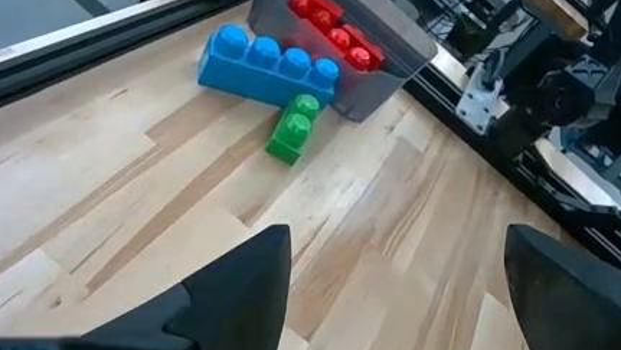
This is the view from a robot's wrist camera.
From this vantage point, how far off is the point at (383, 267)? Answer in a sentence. The range from the camera to the point at (383, 267) is 424 millimeters.
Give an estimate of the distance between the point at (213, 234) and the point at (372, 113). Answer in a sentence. Going straight from the point at (213, 234) to the point at (372, 113) covers 264 millimeters.
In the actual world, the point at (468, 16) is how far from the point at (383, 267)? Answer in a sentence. The point at (468, 16) and the point at (383, 267) are 2437 millimeters apart.
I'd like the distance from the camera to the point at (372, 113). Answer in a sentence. By my estimate, the point at (372, 113) is 550 millimeters from the camera.
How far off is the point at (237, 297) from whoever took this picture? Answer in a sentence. The depth of the point at (237, 297) is 72 millimeters.
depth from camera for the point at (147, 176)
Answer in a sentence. The z-distance from the camera to the point at (147, 176) is 369 millimeters.
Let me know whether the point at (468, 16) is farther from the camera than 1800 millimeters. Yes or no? yes
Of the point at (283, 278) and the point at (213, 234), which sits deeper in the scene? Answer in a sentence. Between the point at (283, 278) and the point at (213, 234), the object deeper in the scene is the point at (213, 234).
